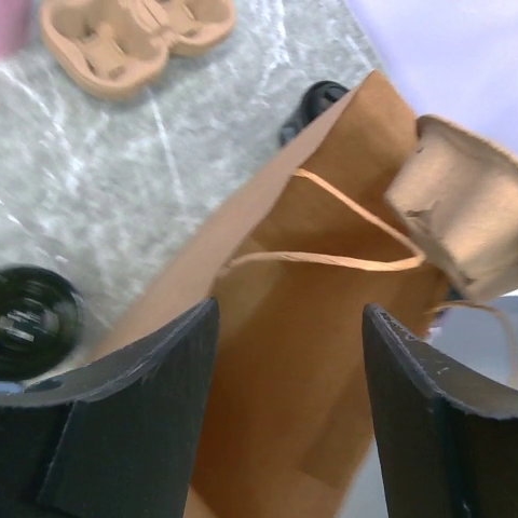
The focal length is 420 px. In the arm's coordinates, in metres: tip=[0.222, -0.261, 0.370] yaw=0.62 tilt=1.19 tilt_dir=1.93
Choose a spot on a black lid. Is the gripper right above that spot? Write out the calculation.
Black lid: pixel (23, 310)
Where the gripper would land: (122, 342)
Gap right in the image ≈ -0.090 m
Gap up in the image ≈ 0.021 m
Image right, in the arm's axes = (cos(yaw), sin(yaw)) = (cos(0.62), sin(0.62)) = (0.814, 0.581)
Image up, in the arm's axes = (-sin(yaw), cos(yaw)) = (-0.581, 0.814)
Move = gap right * image right + gap up * image up = -0.090 * (0.814, 0.581) + 0.021 * (-0.581, 0.814) = (-0.085, -0.035) m
Target = tip + move = (0.222, -0.261) + (-0.085, -0.035) = (0.137, -0.296) m
Length of the move = sqrt((-0.085)^2 + (-0.035)^2) = 0.092 m
Lined up (within 0.02 m)? 0.092 >= 0.02, so no
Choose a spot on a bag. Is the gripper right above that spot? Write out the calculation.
Bag: pixel (270, 455)
Where the gripper would land: (122, 342)
Gap right in the image ≈ 0.055 m
Gap up in the image ≈ -0.073 m
Image right, in the arm's axes = (cos(yaw), sin(yaw)) = (cos(0.62), sin(0.62)) = (0.814, 0.581)
Image up, in the arm's axes = (-sin(yaw), cos(yaw)) = (-0.581, 0.814)
Move = gap right * image right + gap up * image up = 0.055 * (0.814, 0.581) + (-0.073) * (-0.581, 0.814) = (0.087, -0.027) m
Target = tip + move = (0.222, -0.261) + (0.087, -0.027) = (0.309, -0.288) m
Length of the move = sqrt(0.087^2 + (-0.027)^2) = 0.091 m
Lined up (within 0.02 m)? 0.091 >= 0.02, so no
